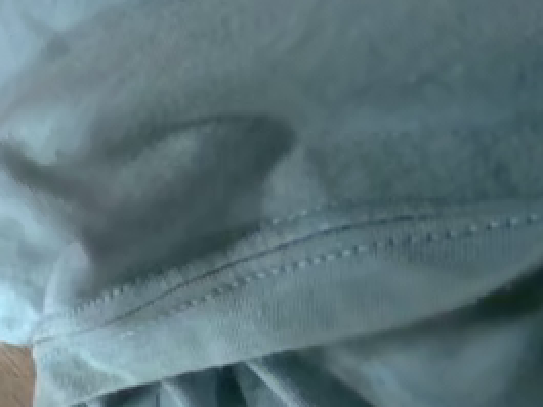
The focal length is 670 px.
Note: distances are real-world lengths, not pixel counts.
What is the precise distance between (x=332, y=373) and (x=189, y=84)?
5.2 centimetres

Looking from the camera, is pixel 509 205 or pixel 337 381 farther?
pixel 337 381

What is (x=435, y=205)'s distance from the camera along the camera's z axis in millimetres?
90

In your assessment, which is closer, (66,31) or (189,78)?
(189,78)

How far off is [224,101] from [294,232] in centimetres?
2.1

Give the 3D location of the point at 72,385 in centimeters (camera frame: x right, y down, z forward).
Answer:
(-3.7, 3.4, 11.8)

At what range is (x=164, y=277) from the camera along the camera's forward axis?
0.101 meters

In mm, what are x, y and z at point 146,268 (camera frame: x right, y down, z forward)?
(-19, 10, 101)

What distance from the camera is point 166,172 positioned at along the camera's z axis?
94 millimetres

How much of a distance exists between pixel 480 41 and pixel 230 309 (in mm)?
48

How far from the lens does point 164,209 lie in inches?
3.78

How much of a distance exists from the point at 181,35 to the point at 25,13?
0.043 metres

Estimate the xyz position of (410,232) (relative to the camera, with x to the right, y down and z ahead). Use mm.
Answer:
(17, 4, 89)

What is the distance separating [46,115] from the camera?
0.323 ft

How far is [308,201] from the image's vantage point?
9.6 cm

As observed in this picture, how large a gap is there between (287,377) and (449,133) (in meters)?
0.046

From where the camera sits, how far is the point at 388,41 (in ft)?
0.278

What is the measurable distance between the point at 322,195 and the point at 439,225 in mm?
16

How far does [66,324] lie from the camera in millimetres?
112

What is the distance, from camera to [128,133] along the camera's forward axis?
9.4cm
